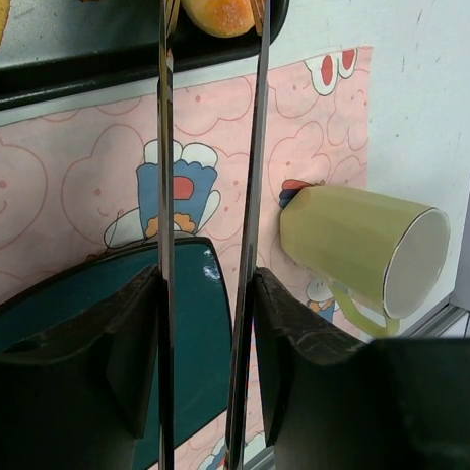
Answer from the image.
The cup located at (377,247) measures 121 mm across.
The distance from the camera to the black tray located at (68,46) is 205 mm.
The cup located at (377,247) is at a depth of 258 mm.
